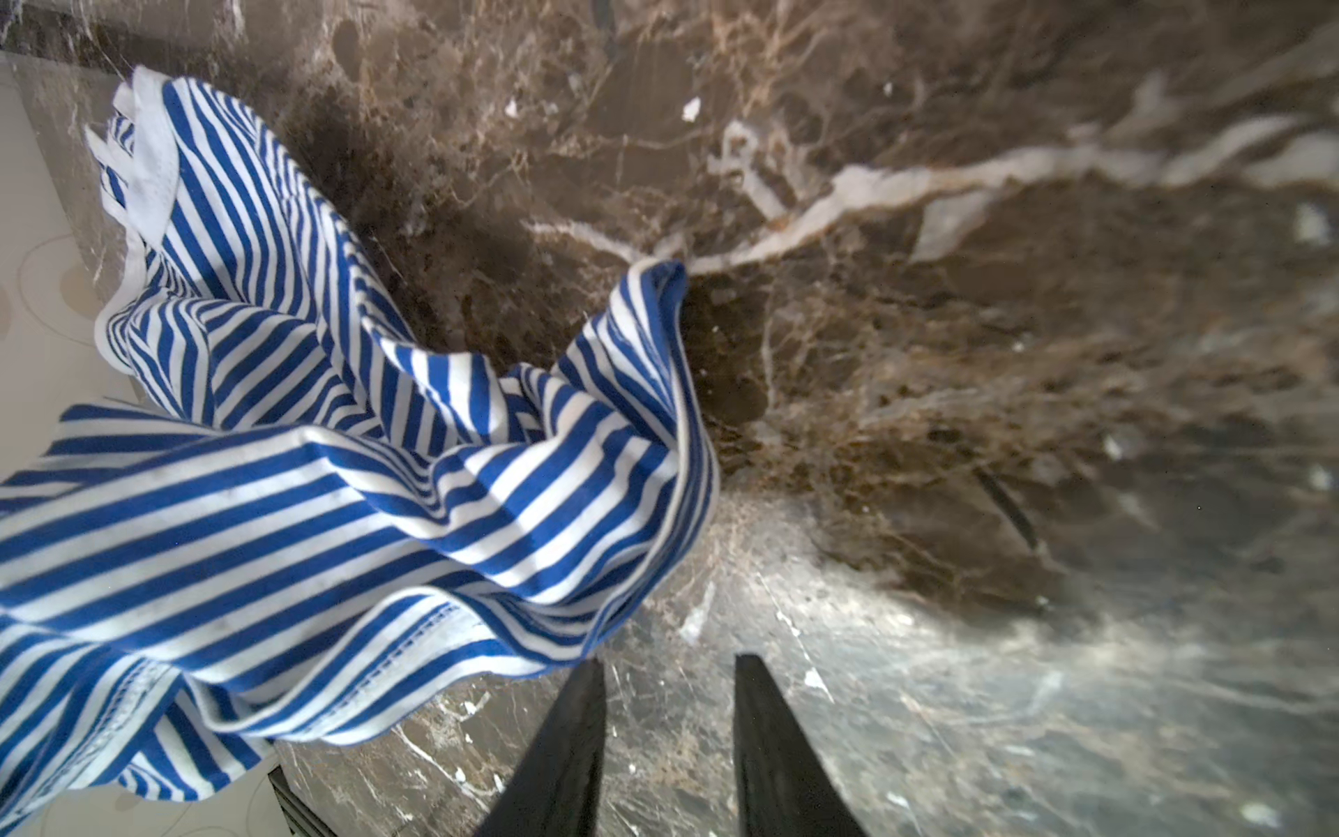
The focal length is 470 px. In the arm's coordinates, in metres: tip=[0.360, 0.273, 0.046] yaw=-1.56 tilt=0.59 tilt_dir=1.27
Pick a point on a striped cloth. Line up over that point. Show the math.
Striped cloth: at (374, 521)
Where the gripper would land: (741, 589)
Error right in the picture ≈ -0.065 m
Error up in the picture ≈ 0.025 m
Picture right, in the arm's axes = (cos(yaw), sin(yaw)) = (cos(-1.56), sin(-1.56)) = (0.011, -1.000)
Picture up, in the arm's axes = (-sin(yaw), cos(yaw)) = (1.000, 0.011)
Move = error right * picture right + error up * picture up = -0.065 * (0.011, -1.000) + 0.025 * (1.000, 0.011) = (0.024, 0.065) m
Target = tip + move = (0.360, 0.273) + (0.024, 0.065) = (0.384, 0.338) m
Length of the move = sqrt(0.024^2 + 0.065^2) = 0.069 m
Lined up before the move (within 0.02 m)? 0.069 >= 0.02, so no
